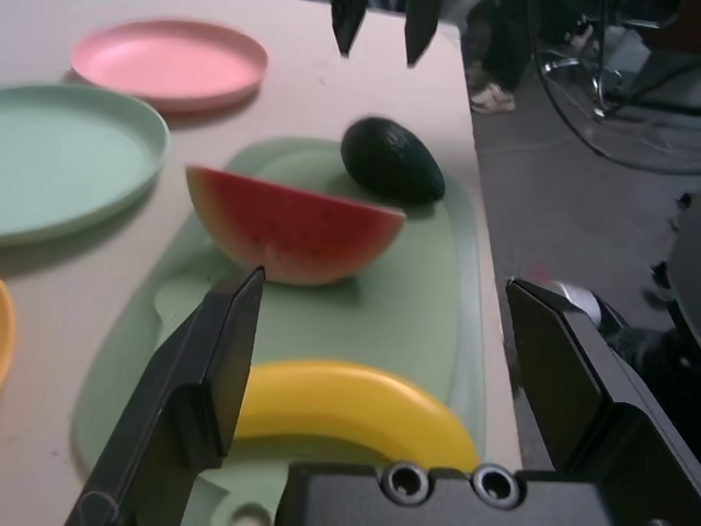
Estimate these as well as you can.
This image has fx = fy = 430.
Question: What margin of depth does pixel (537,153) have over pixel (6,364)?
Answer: ~1.80 meters

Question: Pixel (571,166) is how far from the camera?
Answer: ~1.95 meters

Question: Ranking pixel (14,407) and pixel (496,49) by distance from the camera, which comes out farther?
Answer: pixel (496,49)

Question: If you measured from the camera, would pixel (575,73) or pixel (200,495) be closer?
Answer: pixel (200,495)

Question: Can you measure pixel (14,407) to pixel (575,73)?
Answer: ~3.27 meters

